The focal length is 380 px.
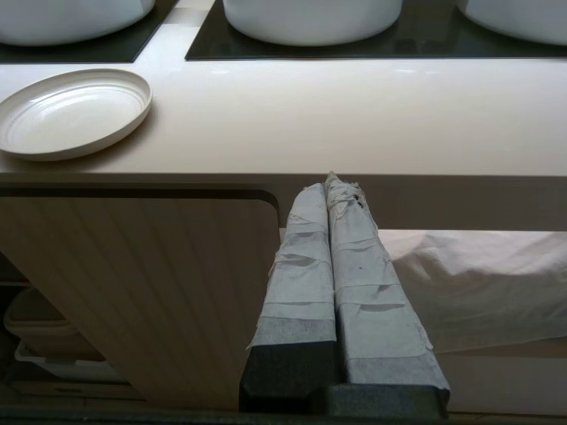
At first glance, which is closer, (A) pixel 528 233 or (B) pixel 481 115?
(B) pixel 481 115

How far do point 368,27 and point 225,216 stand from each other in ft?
1.275

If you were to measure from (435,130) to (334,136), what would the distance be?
0.121 metres

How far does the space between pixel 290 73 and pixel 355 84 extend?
9.8cm

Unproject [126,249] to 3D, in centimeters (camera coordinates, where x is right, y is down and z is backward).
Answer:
(-21.4, 5.1, -52.2)

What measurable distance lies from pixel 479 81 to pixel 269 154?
0.327 meters

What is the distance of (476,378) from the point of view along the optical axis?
32.20 inches

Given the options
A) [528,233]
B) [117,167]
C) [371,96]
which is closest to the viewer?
[117,167]

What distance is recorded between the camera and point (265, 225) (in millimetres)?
461

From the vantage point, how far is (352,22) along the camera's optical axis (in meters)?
0.578

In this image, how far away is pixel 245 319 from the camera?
2.118ft

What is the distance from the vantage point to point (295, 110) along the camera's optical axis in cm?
48.6

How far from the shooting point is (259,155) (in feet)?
1.394

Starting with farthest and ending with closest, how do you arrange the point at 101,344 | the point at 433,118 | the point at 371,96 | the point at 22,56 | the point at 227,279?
the point at 101,344
the point at 22,56
the point at 227,279
the point at 371,96
the point at 433,118

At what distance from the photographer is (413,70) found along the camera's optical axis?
0.547 meters

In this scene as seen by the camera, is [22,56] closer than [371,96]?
No

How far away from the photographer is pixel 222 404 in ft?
3.301

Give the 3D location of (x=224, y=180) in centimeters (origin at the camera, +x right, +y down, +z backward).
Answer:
(-6.4, -3.4, -41.4)

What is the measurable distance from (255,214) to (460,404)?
857 millimetres

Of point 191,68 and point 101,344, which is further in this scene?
point 101,344

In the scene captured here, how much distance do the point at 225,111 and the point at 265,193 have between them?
0.453ft

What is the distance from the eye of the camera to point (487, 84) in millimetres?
511

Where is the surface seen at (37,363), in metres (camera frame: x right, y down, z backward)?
(-0.628, 0.385, -0.972)
